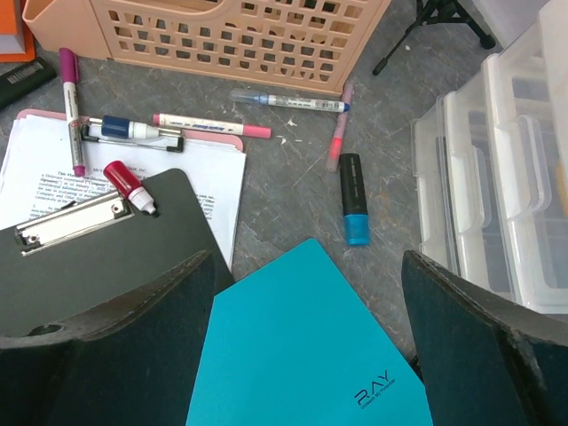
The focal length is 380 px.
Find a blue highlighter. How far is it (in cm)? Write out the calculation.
Position in the image: (351, 177)
Edge pixels: (349, 154), (358, 245)
Size in pixels = sqrt((358 - 349)**2 + (245 - 154)**2) = 91 px
Real size ~ 10.4 cm
Depth = focal length * real size / size in pixels = 380 * 10.4 / 91 = 43.4 cm
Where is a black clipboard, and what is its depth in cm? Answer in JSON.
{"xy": [30, 274], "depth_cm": 33.6}
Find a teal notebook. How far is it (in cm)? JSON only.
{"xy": [304, 366], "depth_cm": 34.8}
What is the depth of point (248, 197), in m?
0.408
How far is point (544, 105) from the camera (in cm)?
29.2
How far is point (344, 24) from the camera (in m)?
0.355
